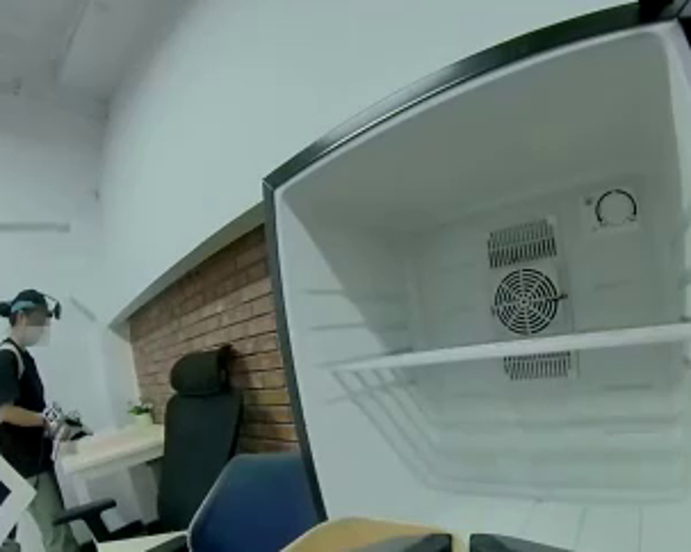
camera proximity the spot at pixel (322, 420) vs the spot at pixel (172, 502) = The spot at pixel (322, 420)
camera proximity the spot at pixel (274, 471) vs the spot at pixel (245, 295) = The spot at pixel (274, 471)
camera proximity the spot at pixel (215, 306) vs the spot at pixel (480, 496) = The spot at pixel (480, 496)
depth at the spot at pixel (183, 158) = 141.1cm
